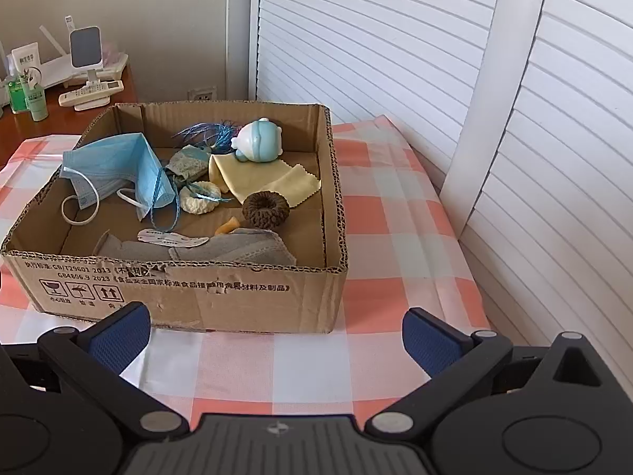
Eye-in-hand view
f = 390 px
If a hook dragged the blue face mask horizontally until it reached the nearer side edge of the picture, would it move right or left?
Answer:
left
If I want to set a napkin beside the brown scrunchie on the side facing the blue face mask, which side of the brown scrunchie is that in the image, right or left?
Answer:
left
